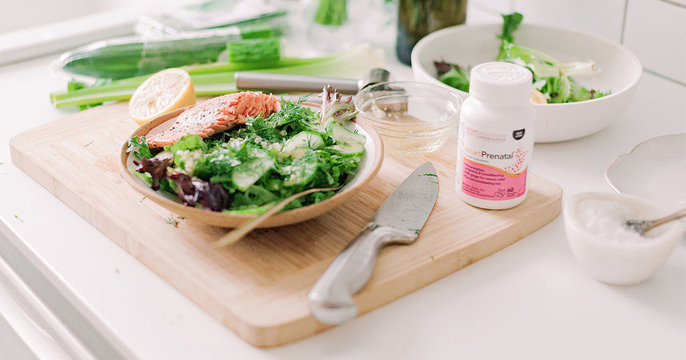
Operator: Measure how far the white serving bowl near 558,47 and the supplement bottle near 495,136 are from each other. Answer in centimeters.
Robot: 31.2 cm
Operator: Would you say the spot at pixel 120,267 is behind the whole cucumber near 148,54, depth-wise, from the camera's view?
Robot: No
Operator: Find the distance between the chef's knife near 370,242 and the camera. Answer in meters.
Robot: 0.721 m
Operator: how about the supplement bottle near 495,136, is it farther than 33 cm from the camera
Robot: Yes
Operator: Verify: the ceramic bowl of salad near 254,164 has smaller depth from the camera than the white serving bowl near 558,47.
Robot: Yes
